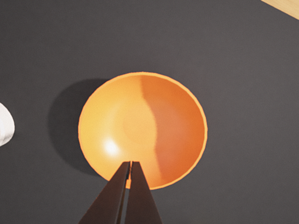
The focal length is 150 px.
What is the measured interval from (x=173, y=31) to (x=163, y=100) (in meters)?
0.10

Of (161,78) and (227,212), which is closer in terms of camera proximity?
(161,78)

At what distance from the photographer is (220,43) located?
21.4 centimetres

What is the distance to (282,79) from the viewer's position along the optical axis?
229mm

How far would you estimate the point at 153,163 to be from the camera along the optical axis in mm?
249

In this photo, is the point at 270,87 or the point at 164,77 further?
the point at 270,87

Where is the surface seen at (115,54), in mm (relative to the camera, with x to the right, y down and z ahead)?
(-48, -83, 217)

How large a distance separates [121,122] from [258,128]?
0.749 feet

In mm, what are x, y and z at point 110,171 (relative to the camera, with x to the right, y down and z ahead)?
(-59, 91, 228)

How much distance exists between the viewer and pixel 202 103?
0.784ft

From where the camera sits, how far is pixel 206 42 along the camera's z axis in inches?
8.41

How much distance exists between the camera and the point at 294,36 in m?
0.21

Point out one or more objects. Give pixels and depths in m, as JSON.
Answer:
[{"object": "bowl", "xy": [143, 128], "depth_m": 0.246}]

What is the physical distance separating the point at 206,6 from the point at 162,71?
0.10 m

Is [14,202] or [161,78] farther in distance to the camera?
[14,202]

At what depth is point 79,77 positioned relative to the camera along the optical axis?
0.740 ft

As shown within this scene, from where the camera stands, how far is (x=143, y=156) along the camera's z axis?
0.25 meters

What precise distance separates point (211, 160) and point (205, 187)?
6.1cm
